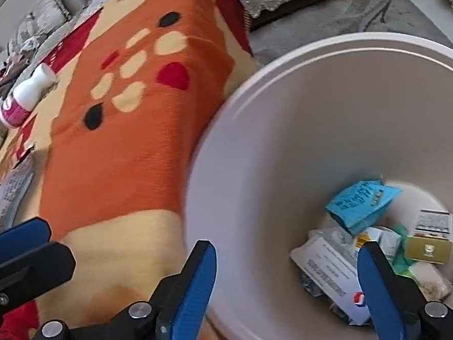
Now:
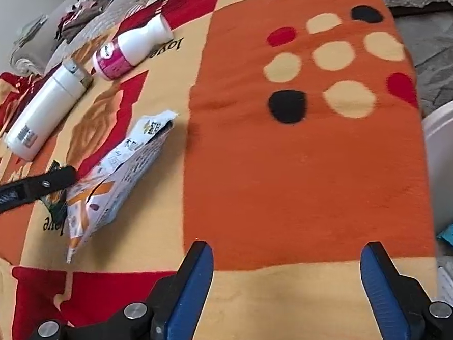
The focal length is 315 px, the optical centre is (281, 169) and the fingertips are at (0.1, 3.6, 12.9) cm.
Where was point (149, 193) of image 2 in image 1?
[26, 206]
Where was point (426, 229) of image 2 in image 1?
[159, 186]
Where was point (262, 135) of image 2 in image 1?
[79, 143]
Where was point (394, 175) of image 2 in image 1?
[142, 148]
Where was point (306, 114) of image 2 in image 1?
[103, 118]
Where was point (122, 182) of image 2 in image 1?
[2, 201]
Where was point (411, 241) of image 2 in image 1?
[142, 198]
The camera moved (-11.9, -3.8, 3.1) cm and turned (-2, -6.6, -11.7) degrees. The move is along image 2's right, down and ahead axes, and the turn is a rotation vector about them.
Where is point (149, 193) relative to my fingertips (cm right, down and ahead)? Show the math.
Match in image 1: (26, 206)
Lens distortion: too large to triangulate
Estimated depth: about 22.1 cm
Right of the camera: about -10.0 cm
Down from the camera: about 1.8 cm
Offset = (right, down, depth) - fingertips = (-10.0, 1.8, 22.1) - (0.1, 3.6, 12.9) = (-10.1, -1.8, 9.2) cm
Between the fingers? no
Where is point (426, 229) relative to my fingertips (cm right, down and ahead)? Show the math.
Match in image 1: (159, 186)
Lens distortion: too large to triangulate
Estimated depth: about 13.9 cm
Right of the camera: about 7.0 cm
Down from the camera: about 2.9 cm
Offset = (right, down, depth) - fingertips = (7.0, 2.9, 13.9) - (0.1, 3.6, 12.9) = (6.9, -0.7, 1.0) cm
Between the fingers? no
